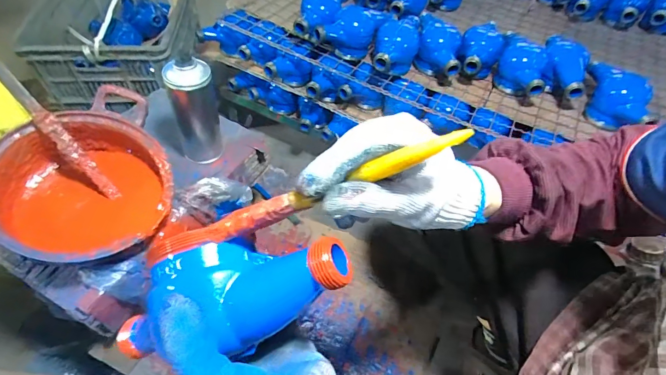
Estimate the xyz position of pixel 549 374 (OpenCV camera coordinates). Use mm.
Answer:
(222, 191, 377)

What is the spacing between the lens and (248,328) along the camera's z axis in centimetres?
23.8

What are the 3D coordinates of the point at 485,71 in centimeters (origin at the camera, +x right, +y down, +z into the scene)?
(32.3, -24.7, 78.2)

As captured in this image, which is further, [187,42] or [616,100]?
[187,42]

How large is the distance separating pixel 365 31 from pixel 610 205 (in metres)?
0.54

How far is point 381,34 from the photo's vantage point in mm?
724

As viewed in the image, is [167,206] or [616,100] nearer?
[167,206]

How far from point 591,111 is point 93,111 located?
0.85 metres

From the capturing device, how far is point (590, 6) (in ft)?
3.15

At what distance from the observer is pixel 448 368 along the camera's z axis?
2.190 feet

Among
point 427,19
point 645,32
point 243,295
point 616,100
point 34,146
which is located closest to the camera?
point 243,295

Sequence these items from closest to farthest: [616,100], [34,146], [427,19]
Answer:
[34,146]
[616,100]
[427,19]

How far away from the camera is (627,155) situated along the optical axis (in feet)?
1.08

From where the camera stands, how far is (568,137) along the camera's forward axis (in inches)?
27.07

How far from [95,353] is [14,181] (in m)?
0.27

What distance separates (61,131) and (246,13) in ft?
1.68

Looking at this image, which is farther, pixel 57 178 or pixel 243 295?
pixel 57 178

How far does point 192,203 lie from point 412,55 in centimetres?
50.2

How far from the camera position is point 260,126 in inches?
42.10

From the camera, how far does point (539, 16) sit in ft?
3.30

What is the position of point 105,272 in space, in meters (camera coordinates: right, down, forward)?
(-0.287, 0.107, 0.465)

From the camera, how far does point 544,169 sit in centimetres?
30.3

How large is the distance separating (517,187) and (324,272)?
193 mm
